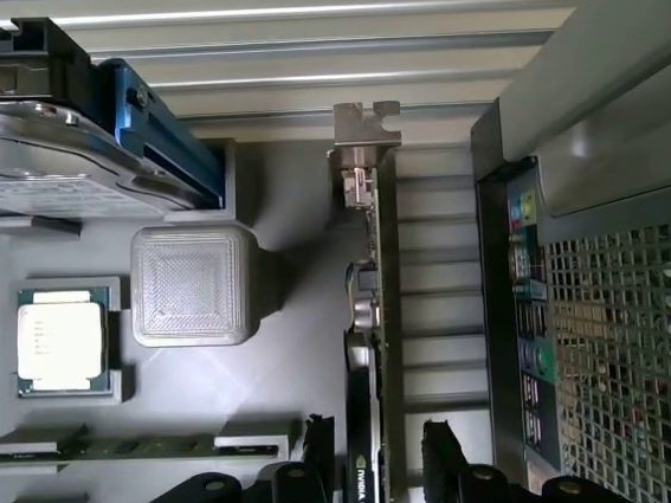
From the camera, how far is the grey parts tray @ (282, 371)? Use a full sentence. -> The estimated depth of the grey parts tray @ (282, 371) from the camera is 246 mm.
From the camera, how far is the gpu @ (375, 323)? Use a full sentence. -> Along the camera's viewing axis, the gpu @ (375, 323) is 171 mm out.
Which is at less depth: the point at (253, 413) or the point at (107, 168)? Use a full sentence. -> Of the point at (253, 413) and the point at (107, 168), the shallower in depth is the point at (107, 168).
What's the depth to the point at (355, 485)? Use a full sentence. -> The camera sees the point at (355, 485) at a depth of 170 mm.
Say which is more distant from the camera: the point at (263, 229) or the point at (353, 455). Use a full sentence. -> Between the point at (353, 455) and the point at (263, 229), the one that lies farther from the camera is the point at (263, 229).
